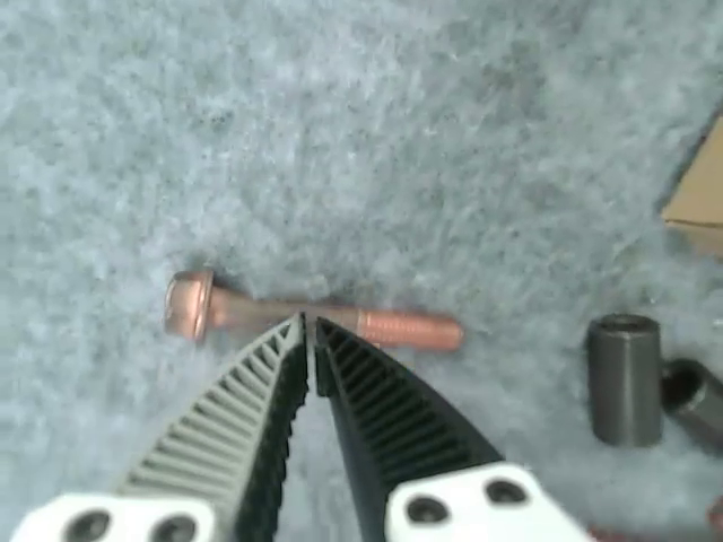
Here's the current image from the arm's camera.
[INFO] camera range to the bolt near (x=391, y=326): 130 mm
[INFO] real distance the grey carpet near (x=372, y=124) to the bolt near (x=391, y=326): 51 mm
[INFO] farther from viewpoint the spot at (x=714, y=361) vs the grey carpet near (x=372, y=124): the spot at (x=714, y=361)
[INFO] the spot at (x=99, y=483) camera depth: 139 mm
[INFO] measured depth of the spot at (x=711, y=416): 137 mm
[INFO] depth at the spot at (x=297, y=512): 147 mm
